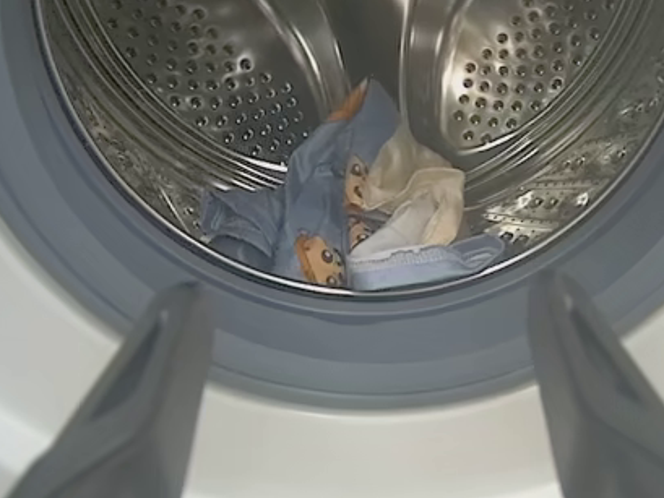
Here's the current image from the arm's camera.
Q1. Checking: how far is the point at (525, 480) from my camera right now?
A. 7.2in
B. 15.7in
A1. B.

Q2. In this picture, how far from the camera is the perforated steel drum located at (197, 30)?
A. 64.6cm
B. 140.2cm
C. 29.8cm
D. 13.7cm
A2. A.

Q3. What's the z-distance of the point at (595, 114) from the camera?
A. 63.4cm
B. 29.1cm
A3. A.

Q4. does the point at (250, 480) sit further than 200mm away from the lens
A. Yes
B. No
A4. A.

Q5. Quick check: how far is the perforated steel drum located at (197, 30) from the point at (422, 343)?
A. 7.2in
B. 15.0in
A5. B.

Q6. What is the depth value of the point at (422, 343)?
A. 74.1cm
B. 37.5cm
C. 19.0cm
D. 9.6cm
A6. B.

